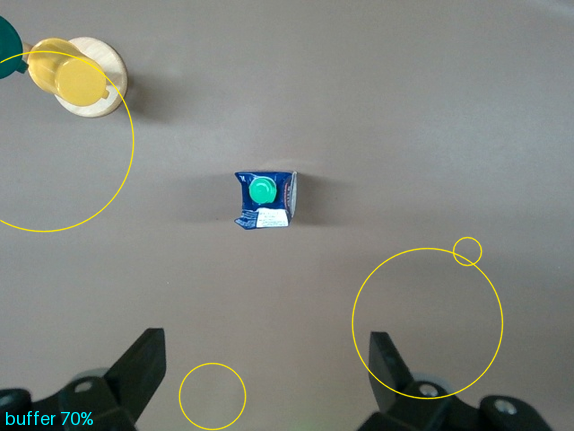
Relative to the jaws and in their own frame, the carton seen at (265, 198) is 1.9 cm left, 6.4 cm up and 26.7 cm forward.
